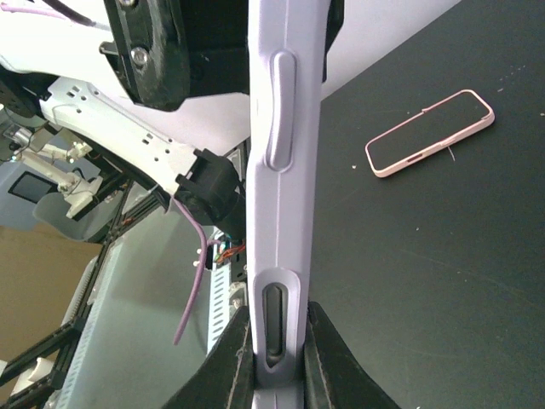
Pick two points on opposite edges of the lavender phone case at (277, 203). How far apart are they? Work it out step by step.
Actual span ≈ 1.2 cm
Edges: (246, 202), (314, 205)
Apparent span = √((314 - 246)² + (205 - 202)²) = 68 px
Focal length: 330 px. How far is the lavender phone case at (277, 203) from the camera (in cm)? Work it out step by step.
Depth = focal length · actual span / apparent span = 330 · 1.2 / 68 = 5.8 cm
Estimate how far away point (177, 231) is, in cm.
72.6
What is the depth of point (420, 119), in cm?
44.8
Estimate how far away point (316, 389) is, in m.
0.059
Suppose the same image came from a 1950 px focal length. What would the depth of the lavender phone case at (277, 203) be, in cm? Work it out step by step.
Depth = focal length · actual span / apparent span = 1950 · 1.2 / 68 = 34.4 cm
